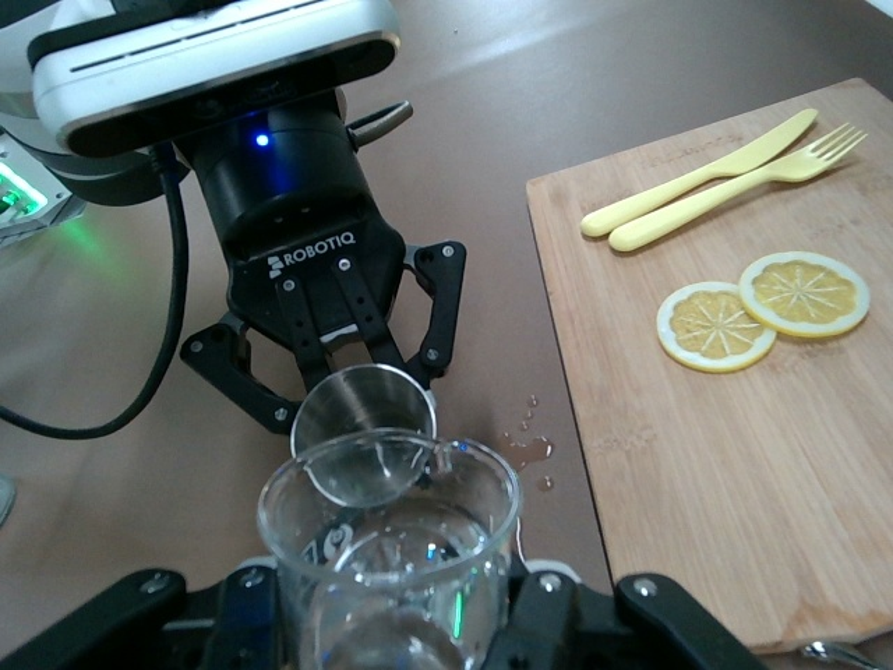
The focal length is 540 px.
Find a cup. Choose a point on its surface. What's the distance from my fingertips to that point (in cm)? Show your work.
Where the fingertips would meet: pixel (414, 534), depth ≈ 16.4 cm
Cup: pixel (392, 552), depth ≈ 12.9 cm
Ahead = object depth − fingertip depth = 12.9 − 16.4 = -3.5 cm
Right of the fingertips ≈ -0.3 cm
Down from the fingertips ≈ -0.8 cm
Straight-line distance = √(ahead² + right² + down²) = √((-3.5)² + (-0.3)² + (-0.8)²) = 3.6 cm
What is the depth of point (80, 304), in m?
0.592
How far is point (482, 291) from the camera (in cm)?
38.9
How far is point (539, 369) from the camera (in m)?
0.329
